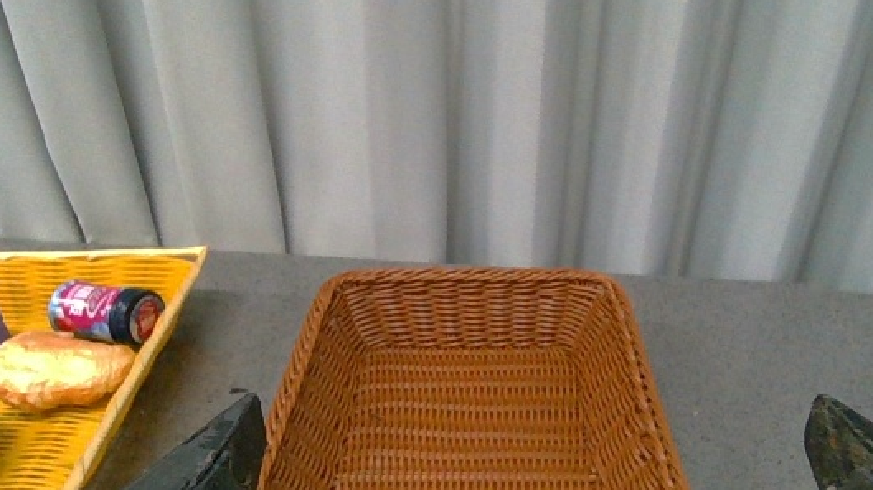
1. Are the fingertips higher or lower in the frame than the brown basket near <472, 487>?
higher
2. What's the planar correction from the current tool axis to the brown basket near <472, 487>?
0.6 centimetres to the left and 26.6 centimetres down
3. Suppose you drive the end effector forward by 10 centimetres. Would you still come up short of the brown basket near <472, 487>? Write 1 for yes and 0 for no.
1
